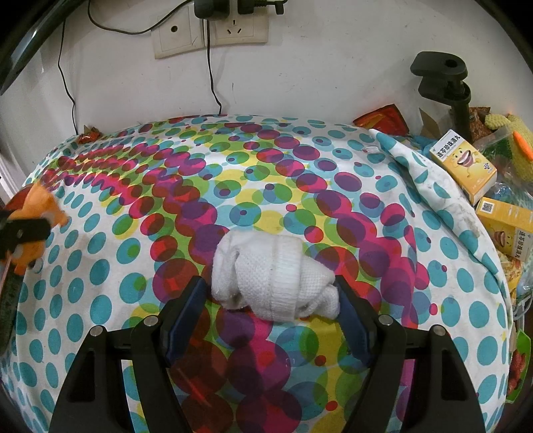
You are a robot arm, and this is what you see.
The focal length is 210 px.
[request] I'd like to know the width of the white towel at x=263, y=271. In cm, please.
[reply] approximately 4.5 centimeters
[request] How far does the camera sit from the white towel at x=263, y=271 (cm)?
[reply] approximately 9.2 centimeters
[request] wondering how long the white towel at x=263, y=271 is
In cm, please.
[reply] approximately 6.3 centimeters
